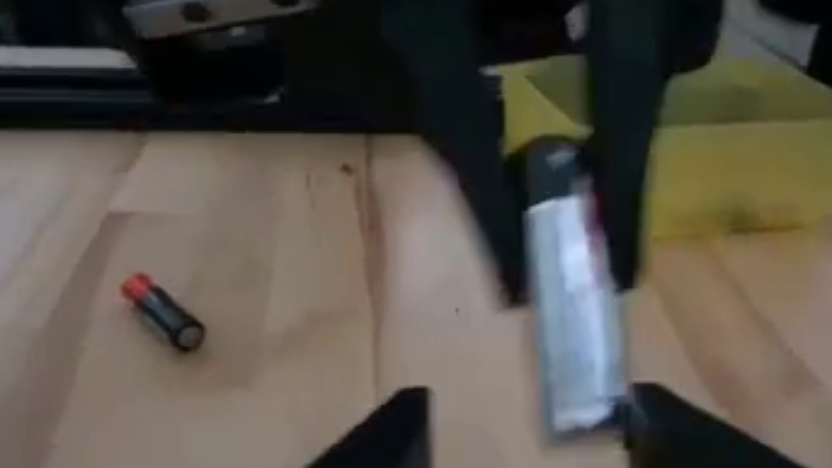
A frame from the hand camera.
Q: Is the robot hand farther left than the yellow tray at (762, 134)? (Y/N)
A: Y
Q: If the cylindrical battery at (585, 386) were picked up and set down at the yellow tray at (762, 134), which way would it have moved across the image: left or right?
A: right
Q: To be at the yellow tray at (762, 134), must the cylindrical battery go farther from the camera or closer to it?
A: farther
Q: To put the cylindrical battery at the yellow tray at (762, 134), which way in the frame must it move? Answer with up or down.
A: up
